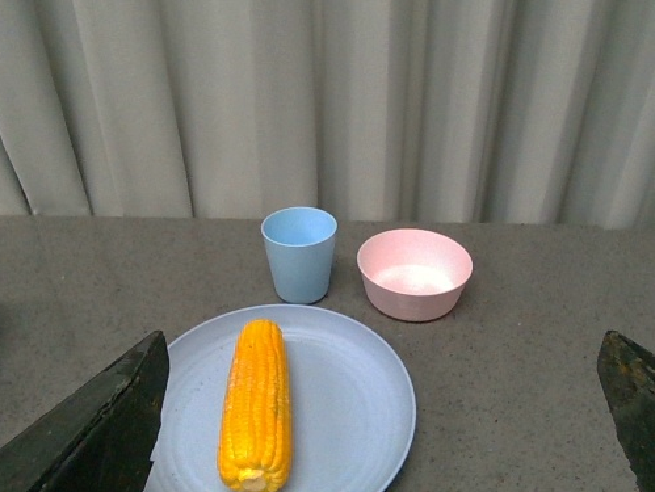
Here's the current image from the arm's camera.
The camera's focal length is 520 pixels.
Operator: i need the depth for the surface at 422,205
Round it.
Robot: 73 cm
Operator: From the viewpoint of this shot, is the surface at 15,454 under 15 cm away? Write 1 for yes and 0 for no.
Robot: 1
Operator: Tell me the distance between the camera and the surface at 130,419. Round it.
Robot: 8 cm
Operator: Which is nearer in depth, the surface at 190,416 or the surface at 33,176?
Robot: the surface at 190,416
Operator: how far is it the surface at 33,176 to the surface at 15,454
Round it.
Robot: 72 cm
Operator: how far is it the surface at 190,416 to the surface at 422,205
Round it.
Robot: 43 cm
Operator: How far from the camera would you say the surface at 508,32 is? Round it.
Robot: 60 cm
